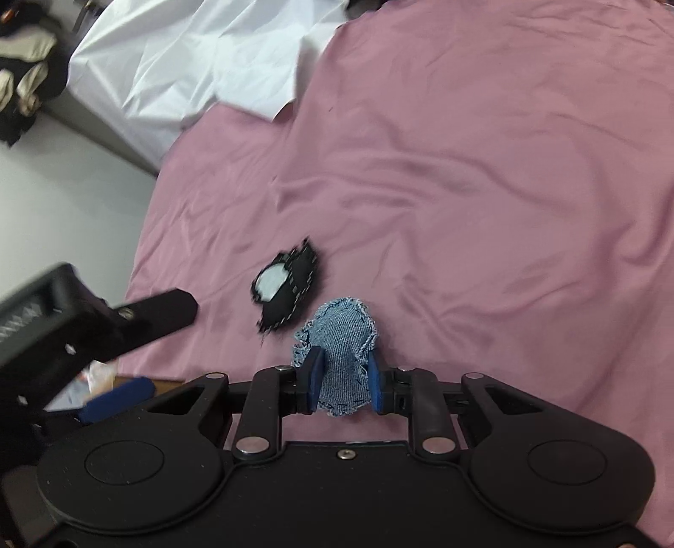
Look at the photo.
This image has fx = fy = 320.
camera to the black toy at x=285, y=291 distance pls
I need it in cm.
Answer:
20.7 cm
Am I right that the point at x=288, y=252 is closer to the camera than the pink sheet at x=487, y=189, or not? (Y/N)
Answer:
N
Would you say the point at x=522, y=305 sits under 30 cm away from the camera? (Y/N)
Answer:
Y
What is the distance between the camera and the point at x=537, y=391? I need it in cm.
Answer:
10.3 cm
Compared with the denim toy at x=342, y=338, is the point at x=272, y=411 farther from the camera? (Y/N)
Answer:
N
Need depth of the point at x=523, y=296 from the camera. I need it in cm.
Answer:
13.0 cm
